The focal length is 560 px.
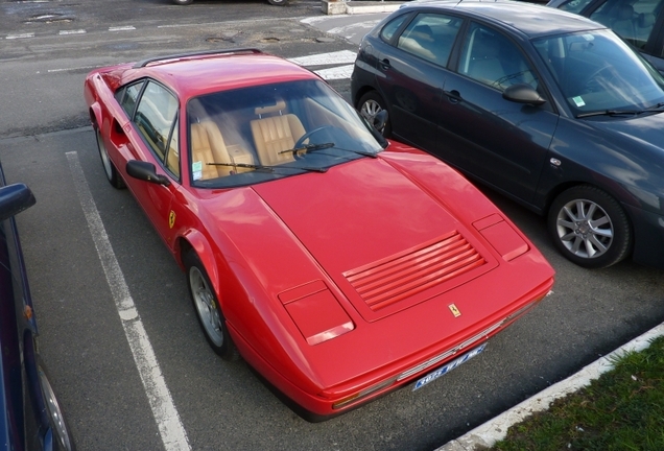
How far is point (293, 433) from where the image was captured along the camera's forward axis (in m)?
2.99

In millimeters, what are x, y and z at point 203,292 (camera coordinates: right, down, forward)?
(-799, 417, 3480)

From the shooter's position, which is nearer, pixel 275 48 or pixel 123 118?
pixel 123 118

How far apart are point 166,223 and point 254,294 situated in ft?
4.12

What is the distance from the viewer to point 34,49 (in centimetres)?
1084

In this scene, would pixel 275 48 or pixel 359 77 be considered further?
pixel 275 48

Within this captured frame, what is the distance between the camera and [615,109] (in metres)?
4.49

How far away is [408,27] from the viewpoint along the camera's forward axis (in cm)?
590

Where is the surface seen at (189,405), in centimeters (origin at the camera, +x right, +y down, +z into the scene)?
(-80, 101, 315)

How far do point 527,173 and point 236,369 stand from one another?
9.29 ft

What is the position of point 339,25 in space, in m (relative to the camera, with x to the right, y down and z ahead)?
(0.19, -4.78, 13.44)

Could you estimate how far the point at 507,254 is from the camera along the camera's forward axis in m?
3.26

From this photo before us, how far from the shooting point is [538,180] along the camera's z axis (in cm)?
456

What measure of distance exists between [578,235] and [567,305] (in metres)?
0.67

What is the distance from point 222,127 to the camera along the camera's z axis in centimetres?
372

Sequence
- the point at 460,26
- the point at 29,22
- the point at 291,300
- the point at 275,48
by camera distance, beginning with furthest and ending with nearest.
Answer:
the point at 29,22
the point at 275,48
the point at 460,26
the point at 291,300

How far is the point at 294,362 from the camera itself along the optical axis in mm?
2570

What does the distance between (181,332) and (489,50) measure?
141 inches

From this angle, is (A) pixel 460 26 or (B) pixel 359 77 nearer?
(A) pixel 460 26

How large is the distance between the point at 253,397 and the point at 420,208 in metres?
1.49

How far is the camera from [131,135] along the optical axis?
174 inches

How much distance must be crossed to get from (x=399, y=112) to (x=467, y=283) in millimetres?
3175

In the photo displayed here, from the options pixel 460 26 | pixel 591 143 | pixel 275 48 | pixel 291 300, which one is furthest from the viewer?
pixel 275 48
